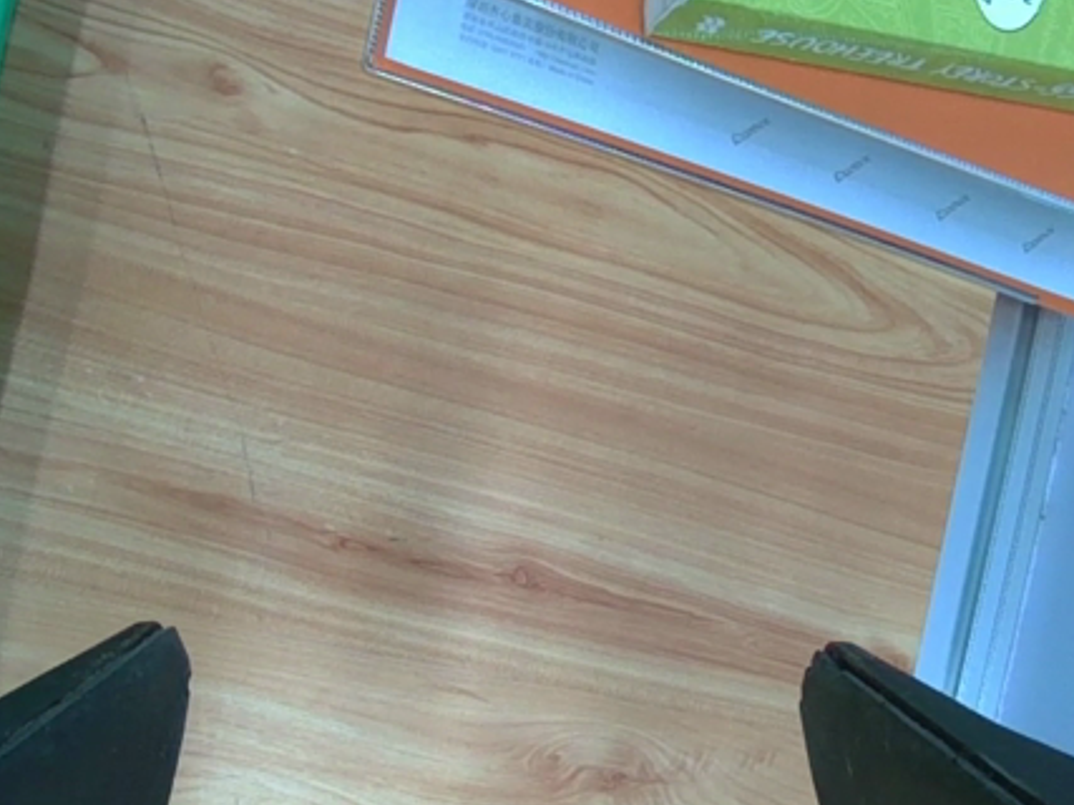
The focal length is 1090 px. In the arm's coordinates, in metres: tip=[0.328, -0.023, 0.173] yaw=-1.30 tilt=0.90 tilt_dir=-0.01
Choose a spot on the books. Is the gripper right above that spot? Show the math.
Books: at (1055, 89)
Going straight down, the gripper lands at: (311, 579)
Offset right in the image ≈ 0.179 m
Offset up in the image ≈ 0.127 m
Image right, in the arm's axes = (cos(yaw), sin(yaw)) = (cos(-1.30), sin(-1.30)) = (0.267, -0.964)
Image up, in the arm's axes = (-sin(yaw), cos(yaw)) = (0.964, 0.267)
Move = offset right × image right + offset up × image up = 0.179 × (0.267, -0.964) + 0.127 × (0.964, 0.267) = (0.170, -0.139) m
Goal = tip + move = (0.328, -0.023) + (0.170, -0.139) = (0.498, -0.162) m
Distance to move = √(0.170² + (-0.139)²) = 0.220 m
Lined up (within 0.02 m)? 0.220 ≥ 0.02, so no
